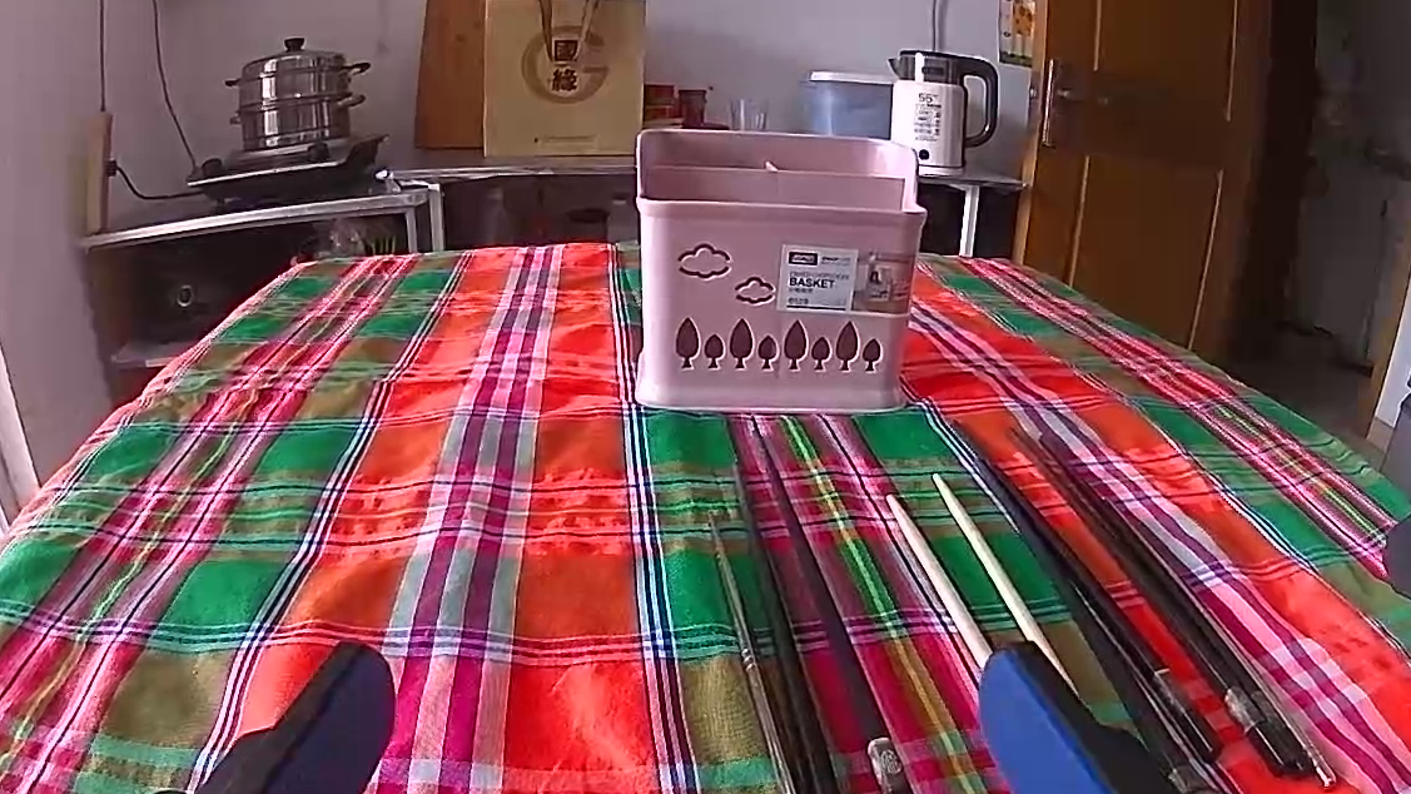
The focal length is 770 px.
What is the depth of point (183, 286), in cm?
130.6
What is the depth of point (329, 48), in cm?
146.6
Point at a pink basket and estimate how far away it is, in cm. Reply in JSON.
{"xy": [778, 243], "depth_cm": 37.3}
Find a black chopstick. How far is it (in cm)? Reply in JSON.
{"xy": [889, 774], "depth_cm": 18.9}
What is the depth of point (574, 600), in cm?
26.3
